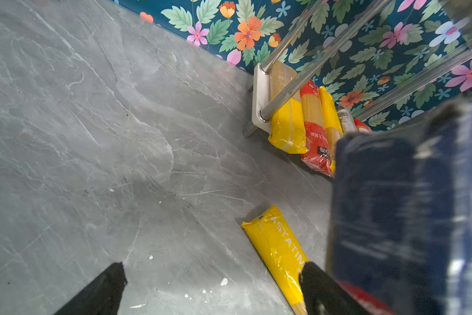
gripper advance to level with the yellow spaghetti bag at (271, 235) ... 18.4 cm
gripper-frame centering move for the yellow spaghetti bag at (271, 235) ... Right by 9.8 cm, then down by 16.8 cm
